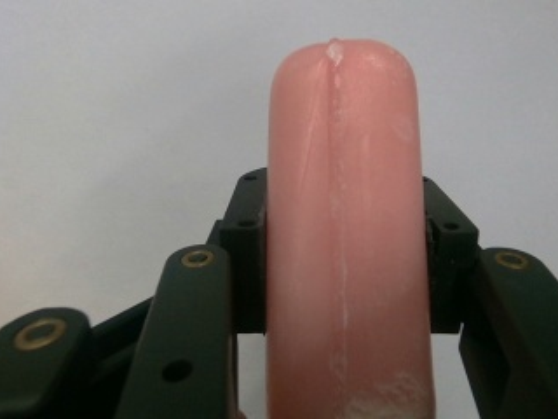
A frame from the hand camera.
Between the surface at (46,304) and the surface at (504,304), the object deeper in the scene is the surface at (46,304).
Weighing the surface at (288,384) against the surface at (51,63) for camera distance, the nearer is the surface at (288,384).
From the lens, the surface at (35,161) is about 19 centimetres away.
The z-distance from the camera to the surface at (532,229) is 18 centimetres.
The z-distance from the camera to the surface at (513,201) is 18 centimetres.
